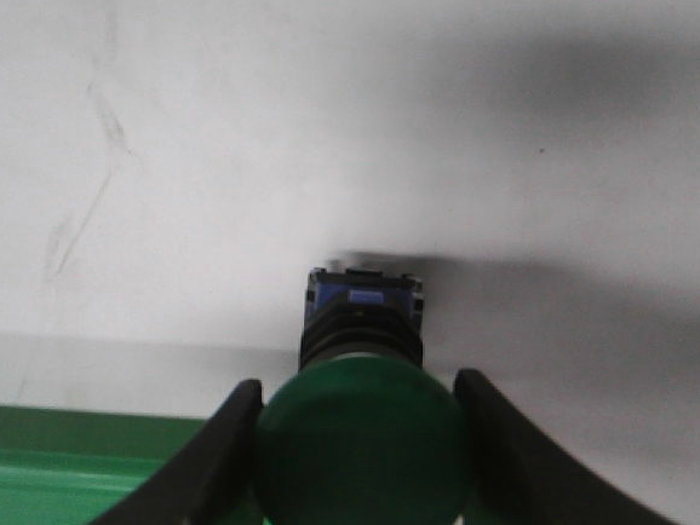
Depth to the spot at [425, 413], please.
About 10.0 cm.

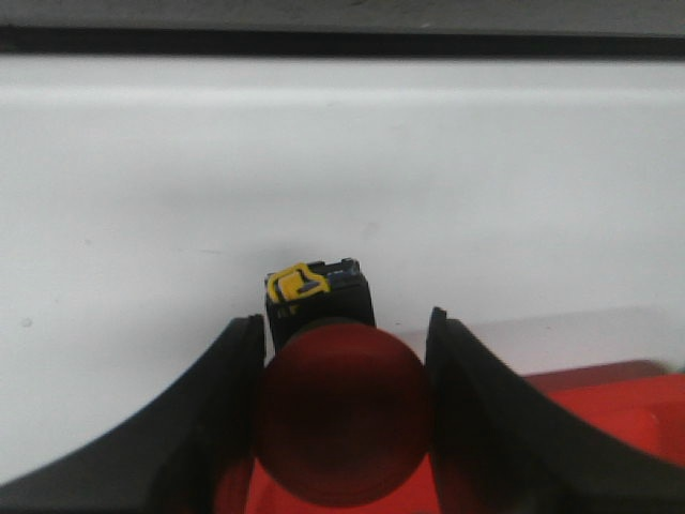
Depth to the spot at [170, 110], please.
About 25.5 cm.

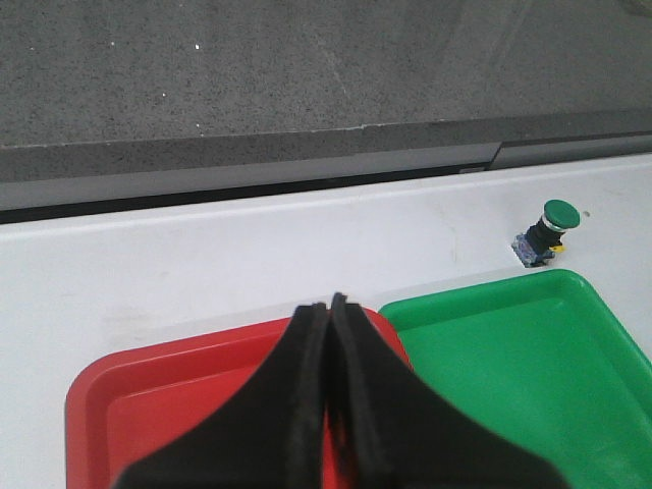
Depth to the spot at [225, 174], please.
About 53.3 cm.

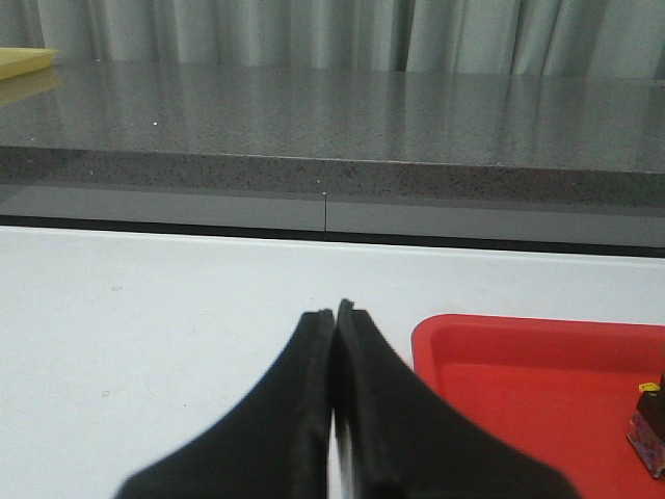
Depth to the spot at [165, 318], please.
About 43.7 cm.

